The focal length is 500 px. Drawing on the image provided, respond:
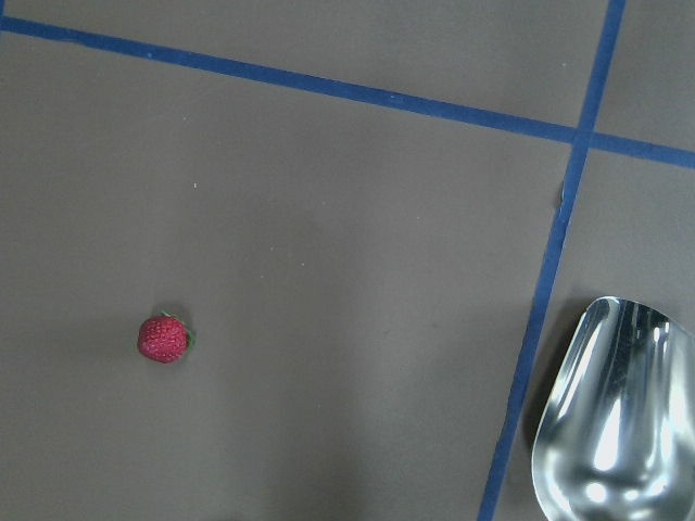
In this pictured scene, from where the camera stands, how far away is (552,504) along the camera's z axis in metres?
0.31

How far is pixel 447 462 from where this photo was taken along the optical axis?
339mm

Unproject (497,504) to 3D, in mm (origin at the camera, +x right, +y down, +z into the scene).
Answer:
(101, 166, 339)

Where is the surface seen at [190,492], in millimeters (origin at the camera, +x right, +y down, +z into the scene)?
(-112, 166, 356)

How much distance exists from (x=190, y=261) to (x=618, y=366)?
28.5cm

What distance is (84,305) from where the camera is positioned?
35.2 centimetres

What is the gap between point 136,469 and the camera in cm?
35.8

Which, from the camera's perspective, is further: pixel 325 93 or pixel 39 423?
pixel 39 423

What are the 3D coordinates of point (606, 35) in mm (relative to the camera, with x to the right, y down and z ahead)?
(160, -139, 311)

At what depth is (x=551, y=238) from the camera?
1.058ft

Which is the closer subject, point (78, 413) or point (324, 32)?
point (324, 32)

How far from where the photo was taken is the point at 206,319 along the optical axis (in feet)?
1.13

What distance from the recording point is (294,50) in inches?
12.86

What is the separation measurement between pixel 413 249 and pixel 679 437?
20.1 centimetres

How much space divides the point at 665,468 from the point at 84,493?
39.2 centimetres

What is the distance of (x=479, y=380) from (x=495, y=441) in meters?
0.04

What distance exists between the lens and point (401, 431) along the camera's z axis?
1.117 feet

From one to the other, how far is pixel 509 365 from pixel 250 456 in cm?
18.8

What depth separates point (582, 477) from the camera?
12.28 inches

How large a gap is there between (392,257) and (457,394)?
101 millimetres

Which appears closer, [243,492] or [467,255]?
[467,255]
